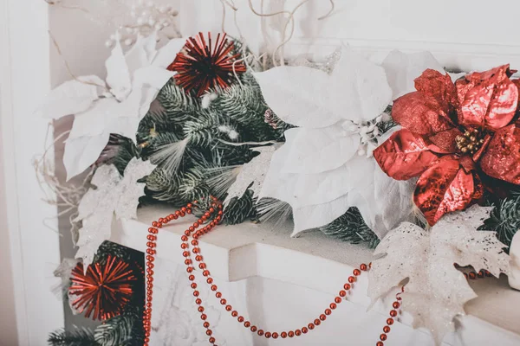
The estimated width of the silver glitter leaf at column 436, row 265 is 15 cm.
From the image, the width of the red starburst ornament at column 206, row 64 is estimated at 10 cm.
From the lens, the red starburst ornament at column 206, row 64 is about 110 cm away.
Of the white glitter leaf at column 108, row 204 and the silver glitter leaf at column 436, row 265, the one nearer the lens is the silver glitter leaf.
